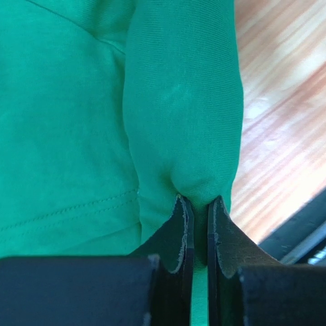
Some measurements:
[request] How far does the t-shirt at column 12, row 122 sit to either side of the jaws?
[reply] 4.1 inches left
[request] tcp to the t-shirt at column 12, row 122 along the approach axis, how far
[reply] 1.5 inches
